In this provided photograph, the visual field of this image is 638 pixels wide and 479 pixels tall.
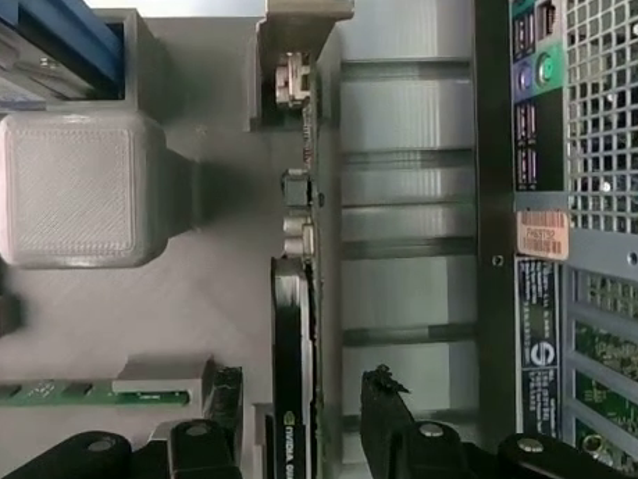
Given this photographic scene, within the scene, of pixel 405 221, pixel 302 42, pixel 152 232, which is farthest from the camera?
pixel 405 221

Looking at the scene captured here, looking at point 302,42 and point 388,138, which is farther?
point 388,138

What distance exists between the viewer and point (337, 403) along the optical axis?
252mm

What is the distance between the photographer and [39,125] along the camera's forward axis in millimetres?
93

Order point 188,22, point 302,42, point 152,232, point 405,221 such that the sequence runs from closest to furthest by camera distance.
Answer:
point 152,232, point 302,42, point 188,22, point 405,221

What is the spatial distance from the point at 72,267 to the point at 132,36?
0.124 meters

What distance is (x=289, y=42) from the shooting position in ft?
0.458

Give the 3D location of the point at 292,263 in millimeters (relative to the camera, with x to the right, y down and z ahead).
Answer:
(-8, 7, 171)

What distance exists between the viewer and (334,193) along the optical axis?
0.798 feet

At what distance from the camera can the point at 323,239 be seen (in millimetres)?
242

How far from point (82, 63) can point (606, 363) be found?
0.773ft

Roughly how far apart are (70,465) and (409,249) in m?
0.186

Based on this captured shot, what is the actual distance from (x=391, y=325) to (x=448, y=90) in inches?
4.29

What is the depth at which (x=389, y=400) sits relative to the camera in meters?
0.131

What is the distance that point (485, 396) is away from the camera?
242 mm

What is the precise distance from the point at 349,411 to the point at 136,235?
0.183 meters

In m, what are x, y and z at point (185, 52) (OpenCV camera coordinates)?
(-0.057, -0.081, 0.229)

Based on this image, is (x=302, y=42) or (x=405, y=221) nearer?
(x=302, y=42)

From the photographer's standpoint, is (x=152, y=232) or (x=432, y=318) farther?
(x=432, y=318)

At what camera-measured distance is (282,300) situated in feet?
0.552

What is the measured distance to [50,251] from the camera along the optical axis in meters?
0.094

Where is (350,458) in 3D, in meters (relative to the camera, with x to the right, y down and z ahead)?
(0.014, 0.101, 0.258)
